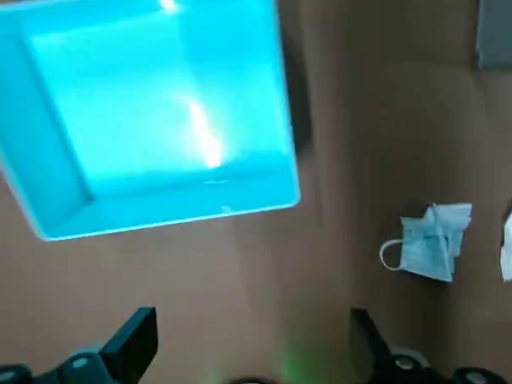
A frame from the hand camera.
Along the approach direction, how far must the gripper still advance to reach the blue box at 146,114? Measure in inches. Use a full sentence. For the fingertips to be even with the blue box at 146,114, the arm must advance 11.3 inches.
My fingers vs the blue box at 146,114: how far apart, left to right? Measure in inches. Use a full sentence. The arm's lateral step to align the jaws with the blue box at 146,114 is 6.3 inches to the left.
Please report the up or down distance, in the wrist camera image, between the gripper's pointing line and the blue box at 146,114. Measure in inches. Use a full sentence. From the hand camera's perspective, the blue box at 146,114 is offset from the gripper centerline by 5.4 inches up.
